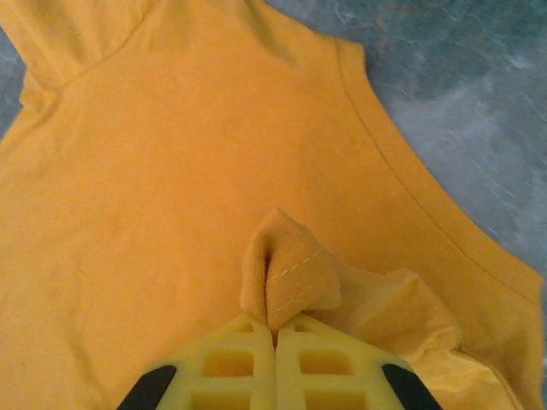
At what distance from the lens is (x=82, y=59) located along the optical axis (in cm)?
29.5

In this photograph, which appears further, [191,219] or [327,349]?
[191,219]

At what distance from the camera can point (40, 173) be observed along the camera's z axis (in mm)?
320

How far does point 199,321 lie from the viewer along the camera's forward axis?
0.847 ft

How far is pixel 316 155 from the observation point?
0.22 metres

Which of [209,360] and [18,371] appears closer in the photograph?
[209,360]

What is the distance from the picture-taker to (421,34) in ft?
0.65

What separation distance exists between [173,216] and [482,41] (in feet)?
0.78

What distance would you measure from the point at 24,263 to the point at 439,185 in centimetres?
38.3

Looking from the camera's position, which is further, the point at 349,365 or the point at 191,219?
the point at 191,219

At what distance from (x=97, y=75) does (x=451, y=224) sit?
302 millimetres

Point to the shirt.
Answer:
(285, 273)

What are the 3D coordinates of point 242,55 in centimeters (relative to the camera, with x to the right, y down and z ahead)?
(-2.5, -10.6, 24.0)

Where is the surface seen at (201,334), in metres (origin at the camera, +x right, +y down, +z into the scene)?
(-0.059, 0.102, 0.258)

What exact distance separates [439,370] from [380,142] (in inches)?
5.24

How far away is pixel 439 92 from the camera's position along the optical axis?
196 mm

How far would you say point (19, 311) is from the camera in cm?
33.8

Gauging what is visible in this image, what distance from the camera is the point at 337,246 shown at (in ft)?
0.72
